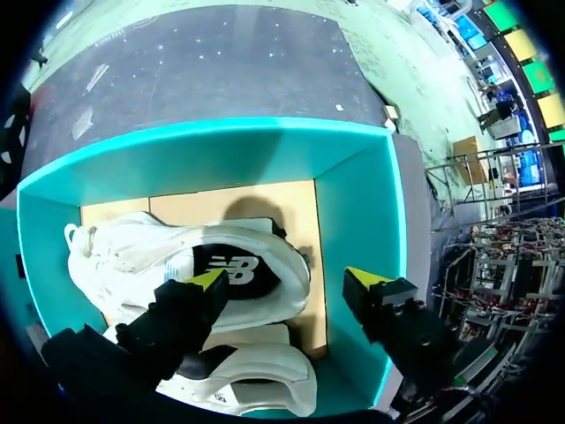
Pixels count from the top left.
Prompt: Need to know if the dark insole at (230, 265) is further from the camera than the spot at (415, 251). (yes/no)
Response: No

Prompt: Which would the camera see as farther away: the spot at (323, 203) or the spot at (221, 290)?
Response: The spot at (323, 203)

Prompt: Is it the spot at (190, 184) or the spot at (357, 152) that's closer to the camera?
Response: The spot at (357, 152)

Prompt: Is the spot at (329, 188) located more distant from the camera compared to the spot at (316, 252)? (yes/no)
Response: No

